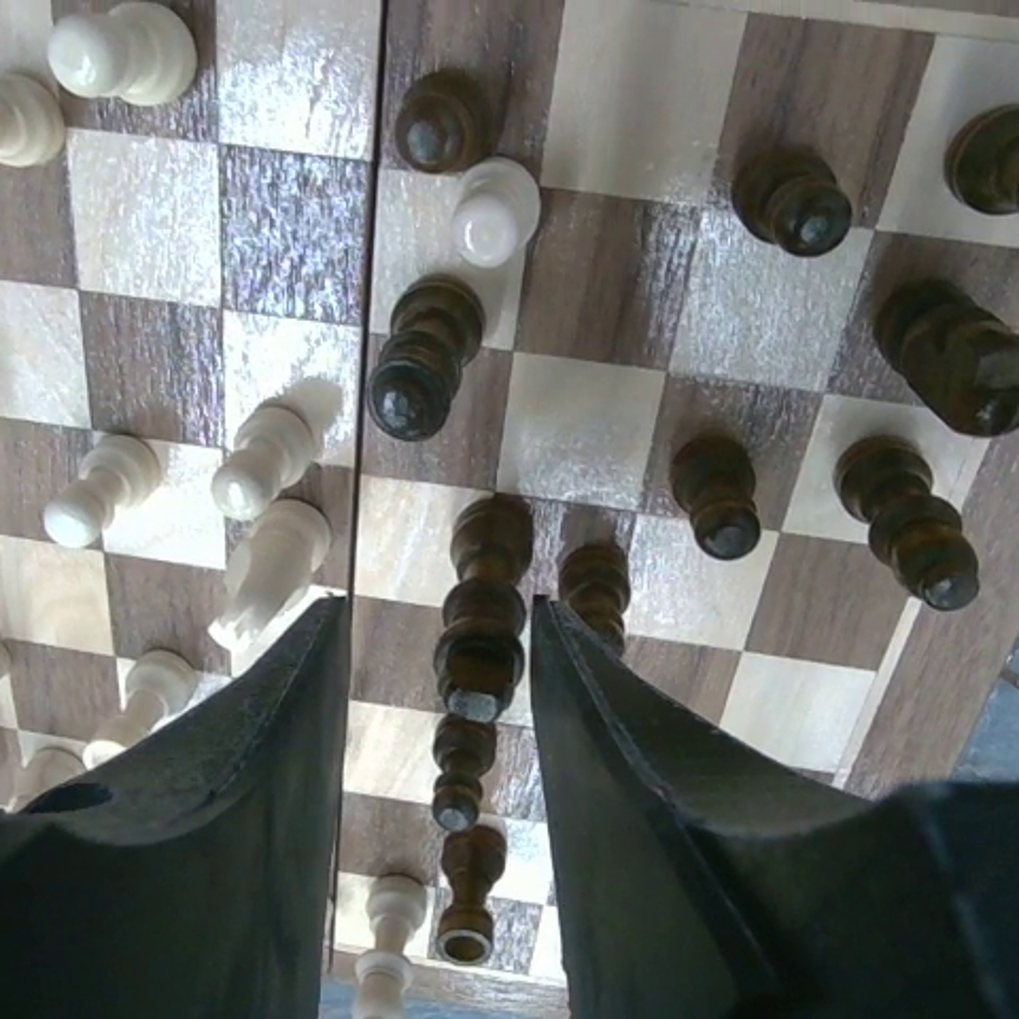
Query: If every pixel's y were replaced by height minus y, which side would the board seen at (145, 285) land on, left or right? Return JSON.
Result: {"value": "left"}
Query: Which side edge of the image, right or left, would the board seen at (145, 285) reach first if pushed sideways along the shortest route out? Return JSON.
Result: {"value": "left"}
